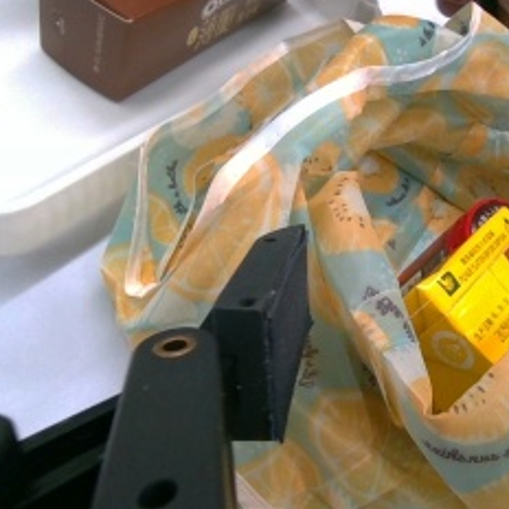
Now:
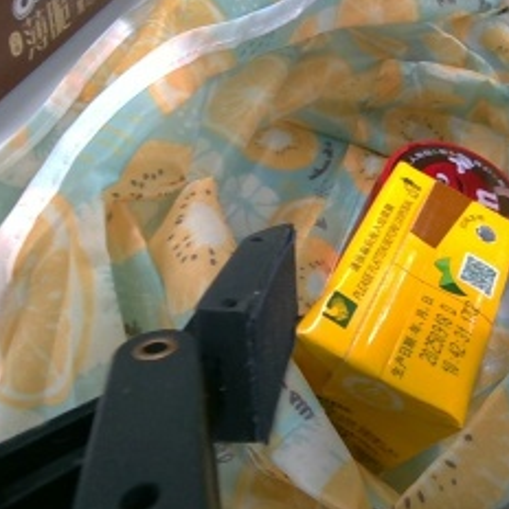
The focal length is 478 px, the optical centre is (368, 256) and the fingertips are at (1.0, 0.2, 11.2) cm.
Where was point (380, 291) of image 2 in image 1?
[476, 283]
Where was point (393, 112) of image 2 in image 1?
[466, 168]
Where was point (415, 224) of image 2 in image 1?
[507, 250]
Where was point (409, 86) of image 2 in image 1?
[490, 149]
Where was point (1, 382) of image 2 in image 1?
[177, 278]
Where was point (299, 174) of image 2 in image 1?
[379, 198]
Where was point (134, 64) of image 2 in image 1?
[334, 80]
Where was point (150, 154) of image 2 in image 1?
[324, 144]
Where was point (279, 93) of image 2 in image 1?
[388, 128]
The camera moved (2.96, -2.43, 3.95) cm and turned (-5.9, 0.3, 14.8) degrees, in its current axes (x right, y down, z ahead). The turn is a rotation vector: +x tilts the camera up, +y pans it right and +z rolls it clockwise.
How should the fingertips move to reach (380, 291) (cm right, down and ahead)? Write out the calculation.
In image 1: (476, 283)
Lens distortion: small
Corrected for the turn = (476, 283) rotated by (5.9, -0.3, -14.8) degrees = (471, 206)
Shift in x = 471 - 380 = 91 px
Pixels from centre = 471 - 368 = 103 px
Depth = (focal length · move right - pixels from centre · move ahead) / shift = (478 · 2.96 - 103 · 3.95) / 91 = (1414.88 - 406.85) / 91 = 1008.03 / 91 = 11.1 cm
Right of the camera = (x - centre x) · depth / focal length = (380 - 368) · 11.1 / 478 = 0.3 cm
Down from the camera = (y - centre y) · depth / focal length = (291 - 256) · 11.1 / 478 = 0.8 cm
Offset = (right, down, depth) - fingertips = (0.3, 0.8, 11.1) - (1.0, 0.2, 11.2) = (-0.7, 0.6, -0.1) cm
Between the fingers? yes
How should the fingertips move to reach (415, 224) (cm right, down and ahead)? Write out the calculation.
In image 1: (507, 250)
Lens distortion: small
Corrected for the turn = (507, 250) rotated by (5.9, -0.3, -14.8) degrees = (493, 166)
Shift in x = 493 - 415 = 78 px
Pixels from centre = 493 - 368 = 125 px
Depth = (focal length · move right - pixels from centre · move ahead) / shift = (478 · 2.96 - 125 · 3.95) / 78 = (1414.88 - 493.75) / 78 = 921.13 / 78 = 11.8 cm
Right of the camera = (x - centre x) · depth / focal length = (415 - 368) · 11.8 / 478 = 1.2 cm
Down from the camera = (y - centre y) · depth / focal length = (224 - 256) · 11.8 / 478 = -0.8 cm
Offset = (right, down, depth) - fingertips = (1.2, -0.8, 11.8) - (1.0, 0.2, 11.2) = (0.2, -1.0, 0.6) cm
Between the fingers? maybe
